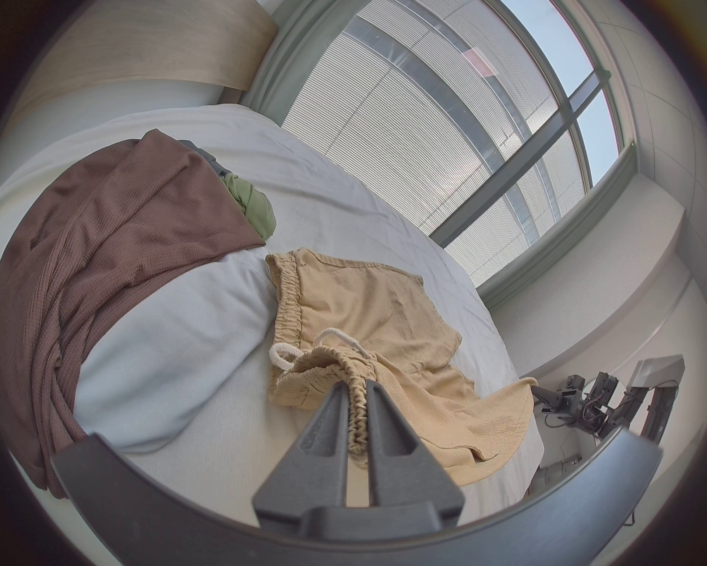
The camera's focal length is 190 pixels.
Q1. Which one is closer up, the point at (496, 288) or the point at (260, 230)?
A1. The point at (260, 230).

Q2. Which object has the greater depth, the point at (426, 114) or the point at (503, 171)?
A2. The point at (503, 171).

Q3. Which sits closer to the camera, the point at (498, 244) or the point at (268, 226), in this frame?
A3. The point at (268, 226).

Q4. Work out how far the point at (409, 366) is from the camera's viewpoint. In cm, please.
A4. ~28 cm.

Q5. Calculate the distance from the point at (496, 288) to the point at (260, 230). In cm, please.
A5. ~198 cm.

